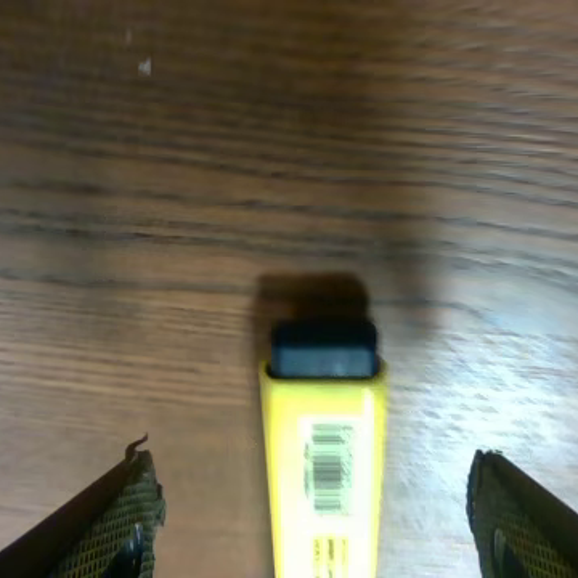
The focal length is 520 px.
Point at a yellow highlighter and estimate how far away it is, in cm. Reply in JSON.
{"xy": [320, 374], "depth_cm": 10.1}
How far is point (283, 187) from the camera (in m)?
0.10
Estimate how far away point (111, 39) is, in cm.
8.9
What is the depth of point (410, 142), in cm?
9.5
